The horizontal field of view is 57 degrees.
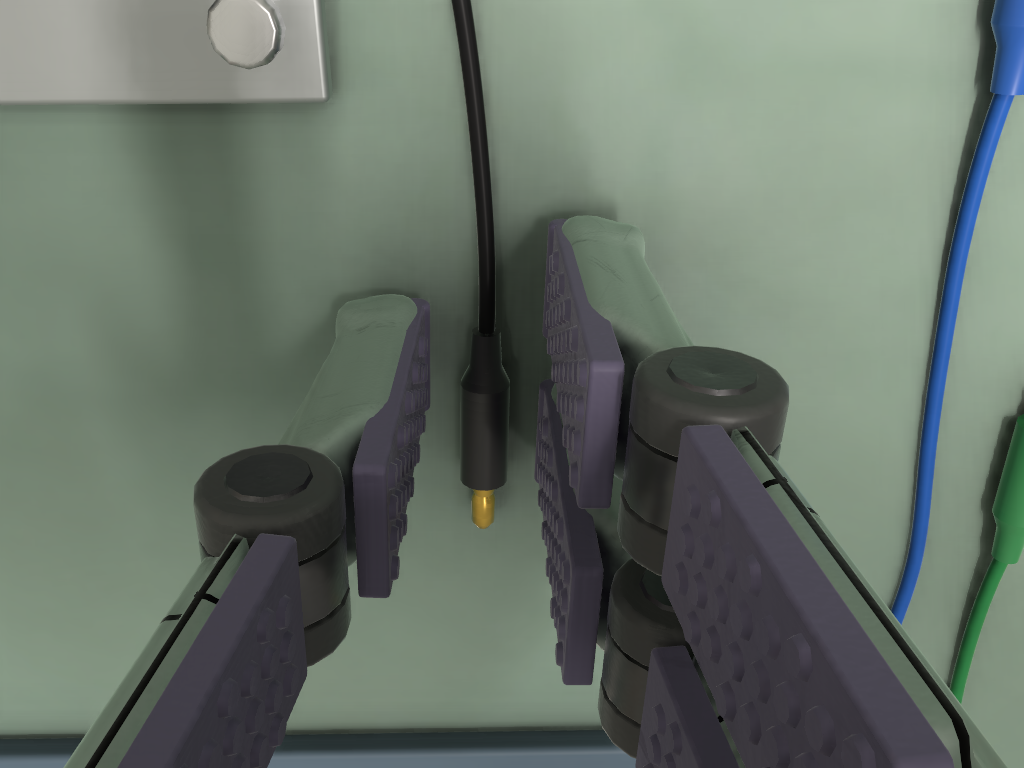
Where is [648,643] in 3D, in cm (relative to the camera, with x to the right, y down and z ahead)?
(1.4, 2.7, 9.8)

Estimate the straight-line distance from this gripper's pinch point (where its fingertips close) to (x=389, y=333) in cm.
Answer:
1.7

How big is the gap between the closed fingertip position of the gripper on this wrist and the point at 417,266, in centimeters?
2.9

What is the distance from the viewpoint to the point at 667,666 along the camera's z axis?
0.09 m

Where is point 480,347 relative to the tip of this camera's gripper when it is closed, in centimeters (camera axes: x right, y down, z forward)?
(-0.1, -0.9, 1.5)

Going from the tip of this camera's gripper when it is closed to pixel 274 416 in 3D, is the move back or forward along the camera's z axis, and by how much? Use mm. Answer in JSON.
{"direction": "forward", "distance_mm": 27}

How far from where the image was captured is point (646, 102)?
0.442 feet

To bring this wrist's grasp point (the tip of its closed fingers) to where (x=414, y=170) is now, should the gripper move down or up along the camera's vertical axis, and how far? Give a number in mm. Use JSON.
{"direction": "up", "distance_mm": 35}

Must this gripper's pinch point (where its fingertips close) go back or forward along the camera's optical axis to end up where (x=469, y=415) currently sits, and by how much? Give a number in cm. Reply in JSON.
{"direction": "forward", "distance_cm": 1.9}

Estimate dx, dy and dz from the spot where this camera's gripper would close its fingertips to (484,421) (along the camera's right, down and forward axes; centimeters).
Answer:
(-0.1, 0.3, 1.9)

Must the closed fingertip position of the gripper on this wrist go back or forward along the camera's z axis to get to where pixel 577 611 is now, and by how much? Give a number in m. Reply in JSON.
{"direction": "back", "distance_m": 0.022}

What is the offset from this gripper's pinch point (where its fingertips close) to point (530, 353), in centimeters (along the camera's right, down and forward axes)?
(0.7, -0.8, 2.3)

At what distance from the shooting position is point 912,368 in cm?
15.5

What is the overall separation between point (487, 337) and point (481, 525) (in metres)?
0.04

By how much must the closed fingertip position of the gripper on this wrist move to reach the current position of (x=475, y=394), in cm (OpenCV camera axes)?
(-0.2, -0.2, 1.7)

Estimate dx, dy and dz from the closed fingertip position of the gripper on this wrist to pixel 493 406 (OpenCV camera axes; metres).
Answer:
(0.001, 0.000, 0.018)

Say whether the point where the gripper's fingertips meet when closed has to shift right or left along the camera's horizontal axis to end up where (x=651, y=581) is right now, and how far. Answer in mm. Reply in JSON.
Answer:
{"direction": "right", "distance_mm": 19}

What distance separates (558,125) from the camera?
13.6 cm
